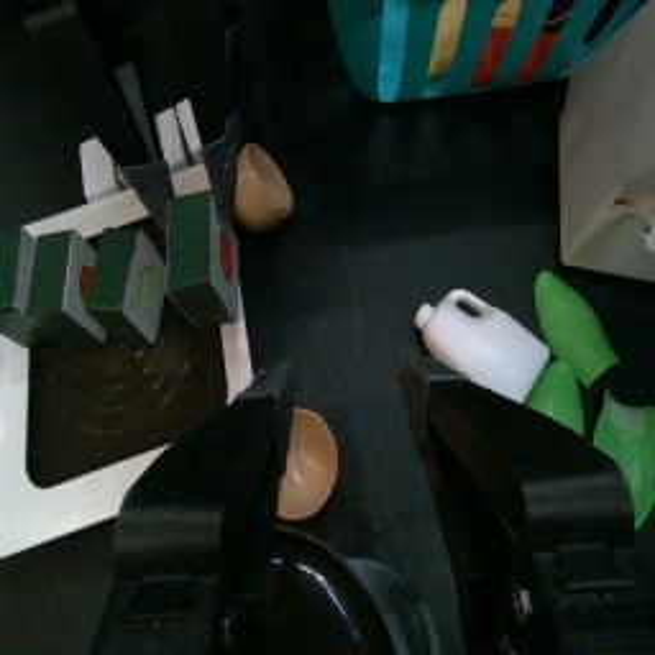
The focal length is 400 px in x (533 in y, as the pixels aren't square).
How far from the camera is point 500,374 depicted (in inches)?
8.01

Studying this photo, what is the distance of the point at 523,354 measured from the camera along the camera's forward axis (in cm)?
20.4
